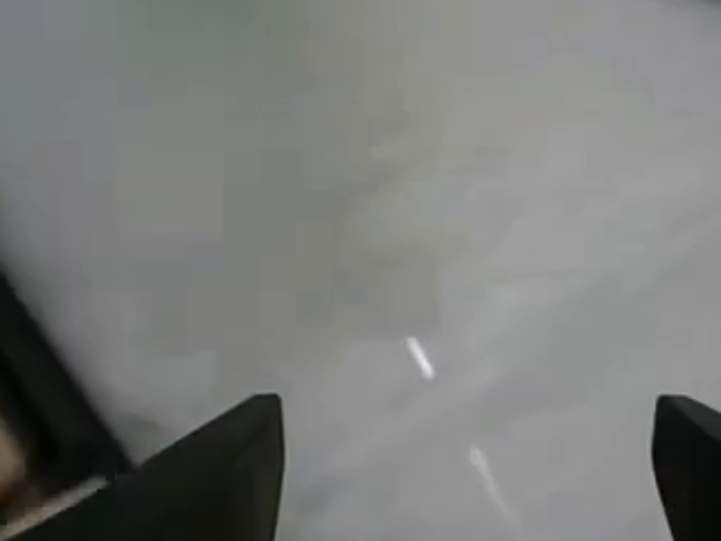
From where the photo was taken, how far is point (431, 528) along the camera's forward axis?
0.258m

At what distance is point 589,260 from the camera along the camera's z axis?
0.257 metres

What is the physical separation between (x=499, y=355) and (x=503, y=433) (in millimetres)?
29

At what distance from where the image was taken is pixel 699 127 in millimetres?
258

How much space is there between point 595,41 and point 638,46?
0.016 meters

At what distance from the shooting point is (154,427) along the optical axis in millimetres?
245

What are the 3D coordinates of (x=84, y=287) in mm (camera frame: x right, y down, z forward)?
(-88, 6, 239)

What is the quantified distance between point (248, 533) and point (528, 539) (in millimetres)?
200

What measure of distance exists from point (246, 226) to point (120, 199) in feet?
0.132

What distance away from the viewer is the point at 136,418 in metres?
0.244

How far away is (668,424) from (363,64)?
17.5cm

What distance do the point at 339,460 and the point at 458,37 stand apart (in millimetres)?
150

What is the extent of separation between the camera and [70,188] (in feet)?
0.776

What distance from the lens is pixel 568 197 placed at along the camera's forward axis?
255 millimetres

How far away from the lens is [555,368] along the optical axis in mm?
258

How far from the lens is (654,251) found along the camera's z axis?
10.21 inches

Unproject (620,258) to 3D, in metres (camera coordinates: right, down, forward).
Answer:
(0.094, -0.004, 0.258)

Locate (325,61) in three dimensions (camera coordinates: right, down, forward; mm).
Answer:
(-11, -68, 242)
